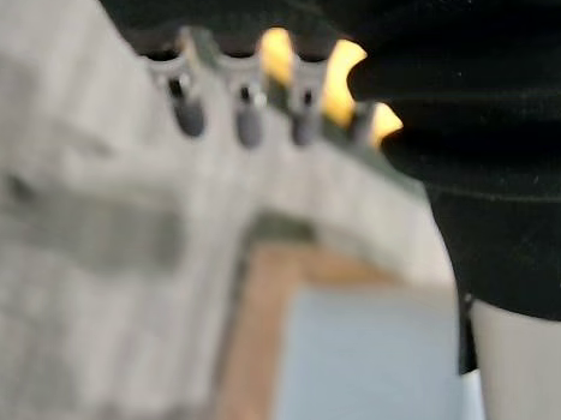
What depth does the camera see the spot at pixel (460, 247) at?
Approximately 3 inches.
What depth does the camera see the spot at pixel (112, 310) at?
Approximately 20 inches.
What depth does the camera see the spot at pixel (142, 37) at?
Approximately 3 inches.
